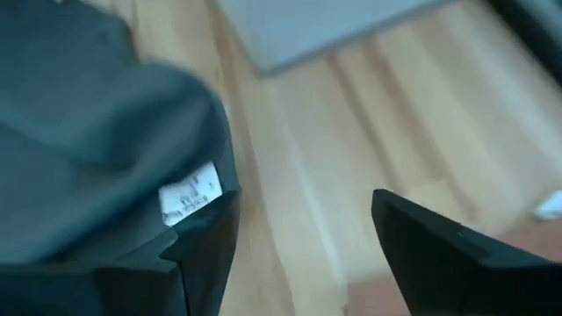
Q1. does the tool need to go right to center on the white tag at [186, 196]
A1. nope

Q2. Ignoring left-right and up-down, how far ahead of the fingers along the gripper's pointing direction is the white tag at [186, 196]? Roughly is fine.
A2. 13cm

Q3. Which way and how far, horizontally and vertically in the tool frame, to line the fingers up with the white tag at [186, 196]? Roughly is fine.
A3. left 9cm, down 7cm

